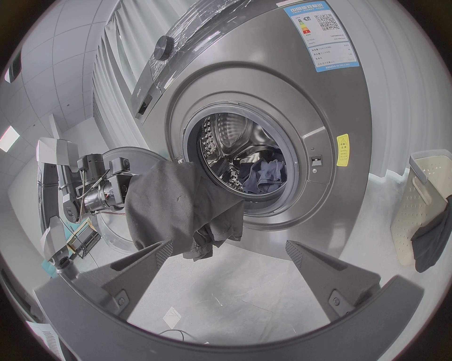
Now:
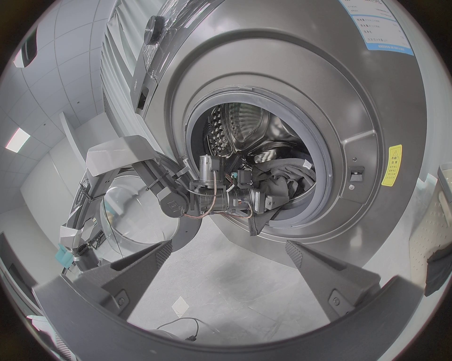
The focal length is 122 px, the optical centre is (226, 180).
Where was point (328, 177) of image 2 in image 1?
[295, 164]
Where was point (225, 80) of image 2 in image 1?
[218, 96]
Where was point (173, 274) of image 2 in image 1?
[166, 277]
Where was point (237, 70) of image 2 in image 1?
[227, 89]
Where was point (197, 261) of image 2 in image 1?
[189, 262]
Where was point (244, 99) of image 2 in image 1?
[232, 110]
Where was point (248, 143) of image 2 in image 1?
[234, 148]
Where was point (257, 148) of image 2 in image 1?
[242, 152]
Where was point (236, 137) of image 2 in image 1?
[223, 142]
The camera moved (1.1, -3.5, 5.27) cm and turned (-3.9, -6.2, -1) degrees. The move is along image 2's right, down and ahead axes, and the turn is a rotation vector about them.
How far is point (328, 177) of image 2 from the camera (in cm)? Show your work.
In image 1: (295, 164)
Lens distortion: too large to triangulate
Depth: about 13.3 cm
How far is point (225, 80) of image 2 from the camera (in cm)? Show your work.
In image 1: (218, 96)
Lens distortion: too large to triangulate
Depth: about 14.1 cm
